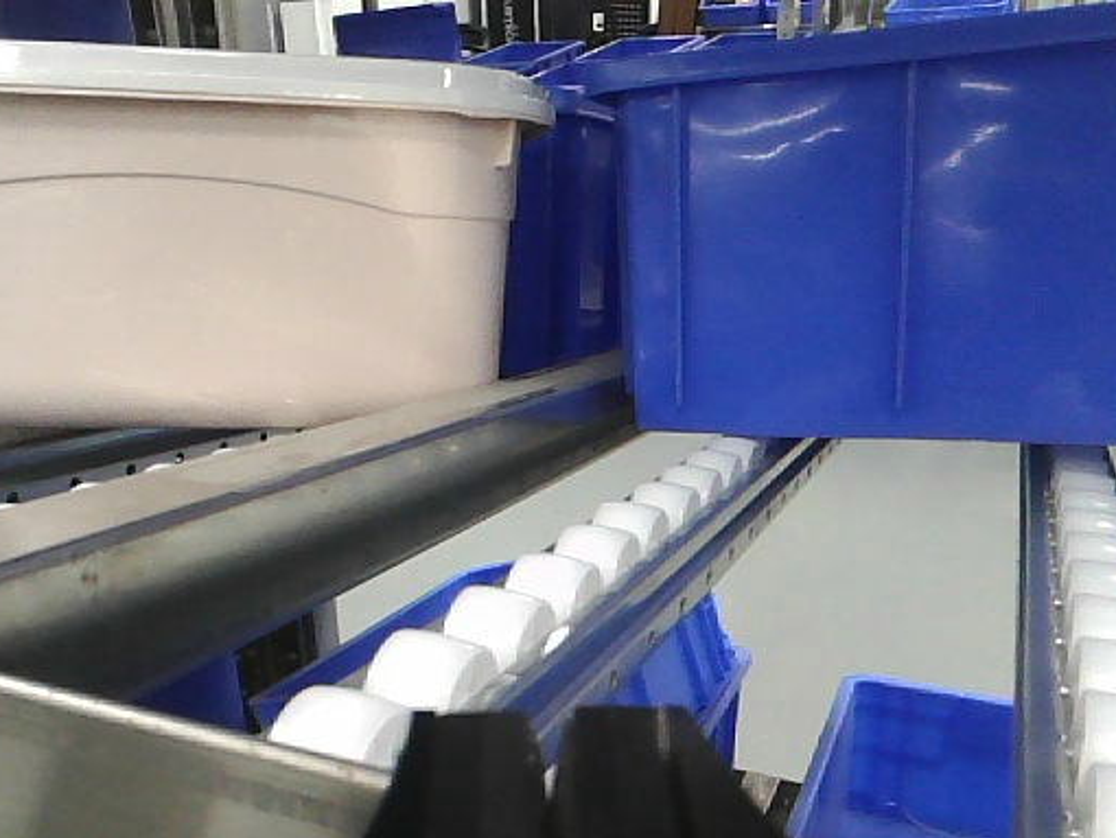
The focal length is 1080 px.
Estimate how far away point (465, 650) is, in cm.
25.6
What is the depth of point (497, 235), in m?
0.48
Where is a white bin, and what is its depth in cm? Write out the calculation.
Position in the image: (171, 250)
Edges: (196, 51), (196, 425)
Size in pixels = 425 - 51 = 374 px
Actual size: about 15.5 cm
Distance from the camera = focal length * actual size / size in pixels = 1080 * 15.5 / 374 = 44.8 cm
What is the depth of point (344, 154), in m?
0.45
